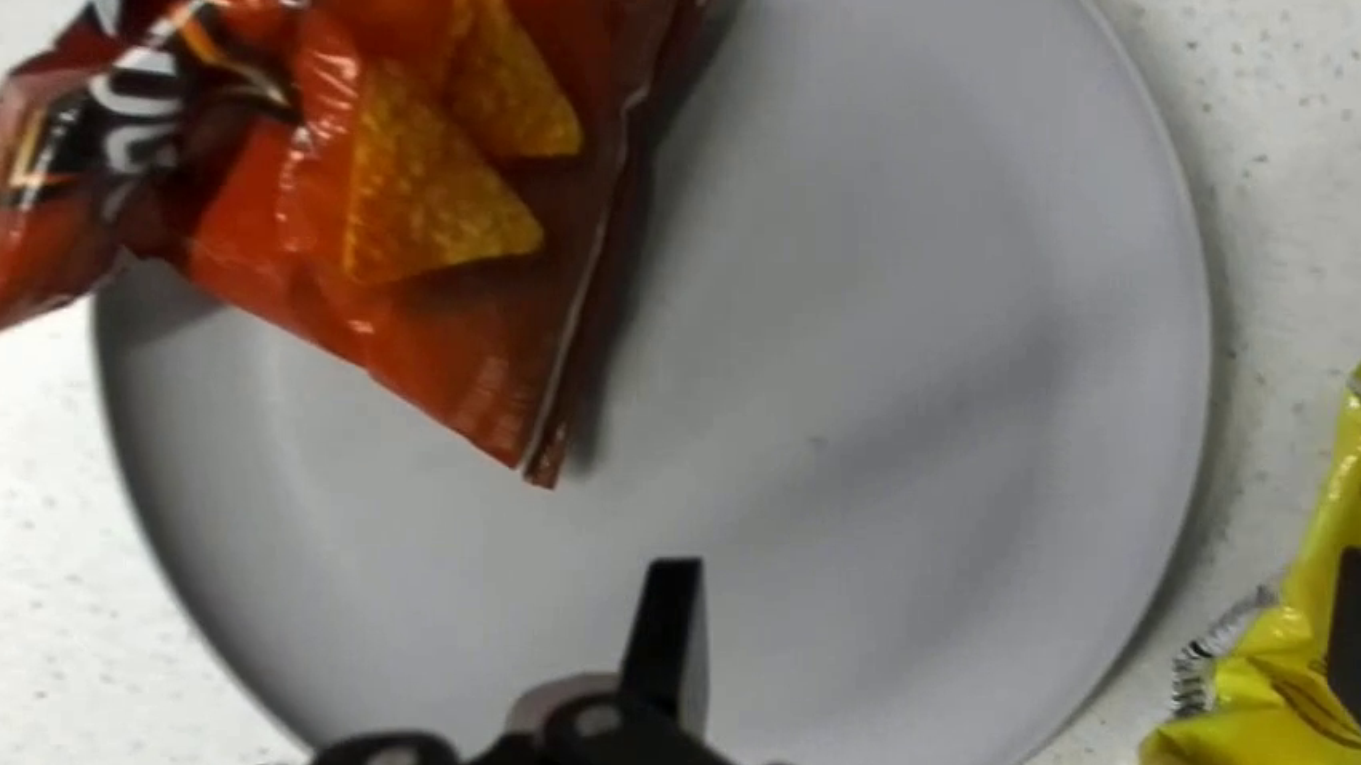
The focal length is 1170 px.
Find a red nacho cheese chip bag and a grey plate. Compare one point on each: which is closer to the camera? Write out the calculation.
Red nacho cheese chip bag: at (331, 125), depth ≈ 22.0 cm
Grey plate: at (907, 405), depth ≈ 28.9 cm
Comparison: 22.0 < 28.9
Closer to the camera: red nacho cheese chip bag
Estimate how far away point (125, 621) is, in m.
0.313
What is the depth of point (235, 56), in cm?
20.7
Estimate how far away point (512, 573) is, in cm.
30.3
